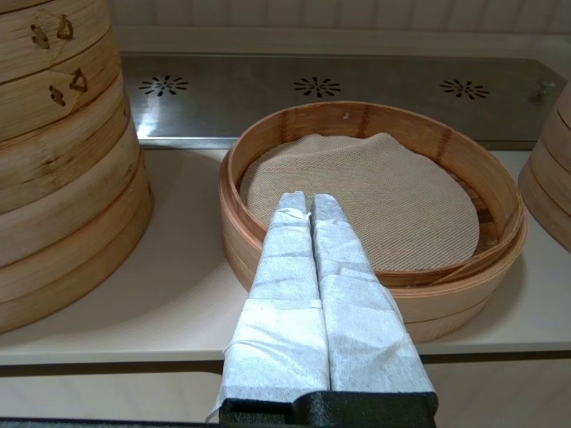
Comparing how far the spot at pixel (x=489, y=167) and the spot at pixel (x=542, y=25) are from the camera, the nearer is the spot at pixel (x=489, y=167).
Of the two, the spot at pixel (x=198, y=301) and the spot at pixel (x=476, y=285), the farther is the spot at pixel (x=198, y=301).
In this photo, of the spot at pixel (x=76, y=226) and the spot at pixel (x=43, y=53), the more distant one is the spot at pixel (x=76, y=226).
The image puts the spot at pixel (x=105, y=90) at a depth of 0.294 m.
